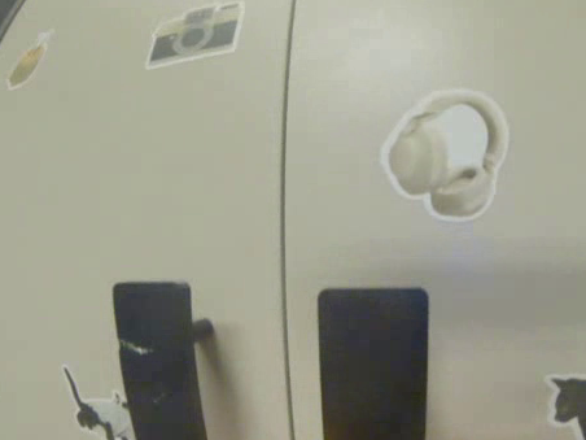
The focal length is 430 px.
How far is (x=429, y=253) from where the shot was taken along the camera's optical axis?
13.7 cm

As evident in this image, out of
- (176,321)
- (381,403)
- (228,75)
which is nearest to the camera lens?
(381,403)

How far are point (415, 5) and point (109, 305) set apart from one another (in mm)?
197

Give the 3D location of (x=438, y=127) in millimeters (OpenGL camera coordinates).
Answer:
(51, 40, -142)

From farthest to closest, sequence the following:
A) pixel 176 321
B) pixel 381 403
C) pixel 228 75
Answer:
pixel 228 75, pixel 176 321, pixel 381 403

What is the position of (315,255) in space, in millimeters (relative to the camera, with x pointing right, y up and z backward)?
(8, -14, -150)

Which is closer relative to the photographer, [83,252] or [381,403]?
[381,403]

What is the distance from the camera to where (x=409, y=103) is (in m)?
0.15

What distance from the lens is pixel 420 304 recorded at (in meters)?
0.10

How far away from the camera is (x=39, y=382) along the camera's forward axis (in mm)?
189

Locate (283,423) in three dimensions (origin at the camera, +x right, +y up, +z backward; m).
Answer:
(-0.007, -0.090, -0.148)

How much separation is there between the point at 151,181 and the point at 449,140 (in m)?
0.12

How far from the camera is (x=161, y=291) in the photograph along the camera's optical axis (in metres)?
0.13

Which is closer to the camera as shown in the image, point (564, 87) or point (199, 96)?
point (564, 87)

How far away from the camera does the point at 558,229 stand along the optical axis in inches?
4.90

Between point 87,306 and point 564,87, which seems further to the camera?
point 87,306

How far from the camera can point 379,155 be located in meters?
0.15

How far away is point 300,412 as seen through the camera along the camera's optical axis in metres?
0.15

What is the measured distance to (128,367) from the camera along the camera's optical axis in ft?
0.42

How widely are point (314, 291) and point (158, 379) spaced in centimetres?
6.5

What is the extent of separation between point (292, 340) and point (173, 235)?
69 mm

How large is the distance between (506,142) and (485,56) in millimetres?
42

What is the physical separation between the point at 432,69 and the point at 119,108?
14.1 centimetres
